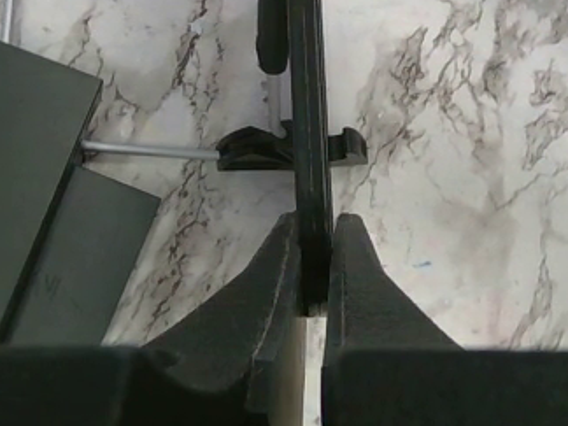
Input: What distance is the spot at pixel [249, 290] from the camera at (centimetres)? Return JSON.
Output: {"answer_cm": 10.4}
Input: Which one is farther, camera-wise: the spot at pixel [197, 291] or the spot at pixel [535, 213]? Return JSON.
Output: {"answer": "spot at pixel [535, 213]"}
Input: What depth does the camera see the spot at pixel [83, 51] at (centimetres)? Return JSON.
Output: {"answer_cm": 32.6}
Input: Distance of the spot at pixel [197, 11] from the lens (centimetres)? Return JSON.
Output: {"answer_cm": 34.5}
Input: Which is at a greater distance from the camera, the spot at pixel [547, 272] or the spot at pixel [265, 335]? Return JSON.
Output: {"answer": "spot at pixel [547, 272]"}
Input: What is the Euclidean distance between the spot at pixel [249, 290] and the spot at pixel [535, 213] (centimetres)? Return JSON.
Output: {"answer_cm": 31.6}
